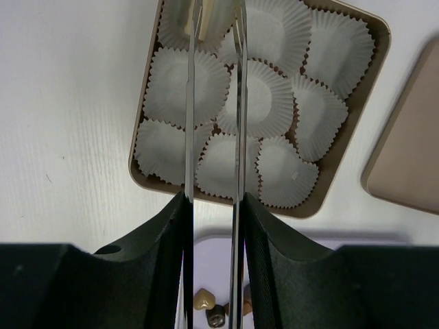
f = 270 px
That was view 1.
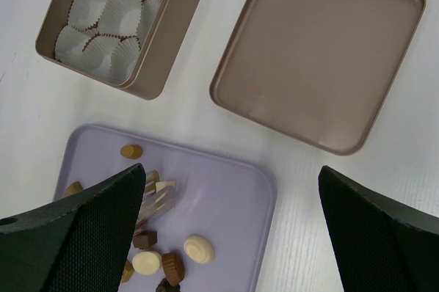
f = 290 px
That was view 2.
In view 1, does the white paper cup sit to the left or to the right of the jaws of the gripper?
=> right
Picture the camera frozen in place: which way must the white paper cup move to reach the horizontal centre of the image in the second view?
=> right
